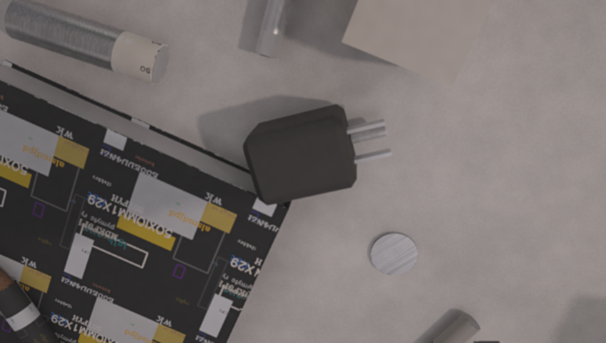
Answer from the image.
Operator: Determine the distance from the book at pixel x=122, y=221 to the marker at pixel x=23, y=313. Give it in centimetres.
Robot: Around 6.6 cm
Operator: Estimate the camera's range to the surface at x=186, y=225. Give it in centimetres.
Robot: Around 21.8 cm
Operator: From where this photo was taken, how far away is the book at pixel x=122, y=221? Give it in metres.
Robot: Around 0.221 m
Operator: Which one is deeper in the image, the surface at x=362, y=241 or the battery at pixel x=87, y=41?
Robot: The surface at x=362, y=241
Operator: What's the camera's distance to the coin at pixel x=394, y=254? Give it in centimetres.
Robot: Around 23.7 cm
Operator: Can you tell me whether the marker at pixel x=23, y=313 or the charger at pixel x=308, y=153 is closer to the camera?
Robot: The charger
